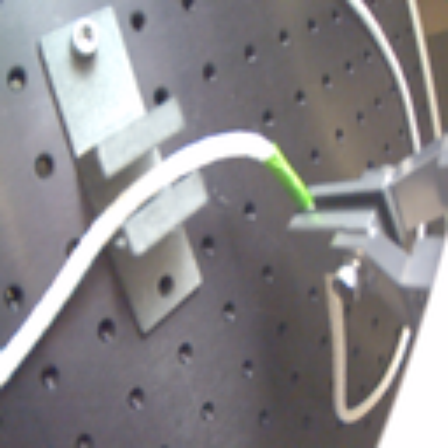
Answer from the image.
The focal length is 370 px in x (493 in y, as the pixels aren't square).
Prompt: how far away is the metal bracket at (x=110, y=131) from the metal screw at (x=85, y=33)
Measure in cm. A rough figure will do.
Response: 3 cm

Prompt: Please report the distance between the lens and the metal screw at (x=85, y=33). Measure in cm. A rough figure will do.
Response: 12 cm

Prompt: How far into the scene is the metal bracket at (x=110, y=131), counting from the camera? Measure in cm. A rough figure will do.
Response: 12 cm

